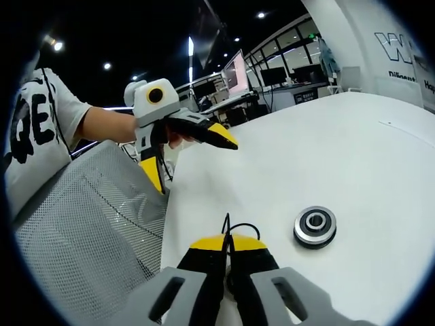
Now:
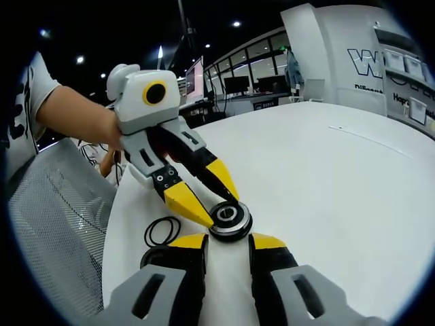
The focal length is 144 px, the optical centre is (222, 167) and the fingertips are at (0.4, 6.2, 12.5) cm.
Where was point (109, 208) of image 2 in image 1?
[152, 203]
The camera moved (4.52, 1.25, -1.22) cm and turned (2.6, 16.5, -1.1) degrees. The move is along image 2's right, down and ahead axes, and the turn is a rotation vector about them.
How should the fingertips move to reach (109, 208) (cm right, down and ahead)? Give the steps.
Match in image 1: (152, 203)
Lens distortion: too large to triangulate
Depth by eye: about 21.5 cm
Right of the camera: about -23.1 cm
Down from the camera: about 8.4 cm
Offset = (right, down, depth) - fingertips = (-23.1, 8.4, 21.5) - (0.4, 6.2, 12.5) = (-23.5, 2.2, 9.0) cm
Between the fingers? no
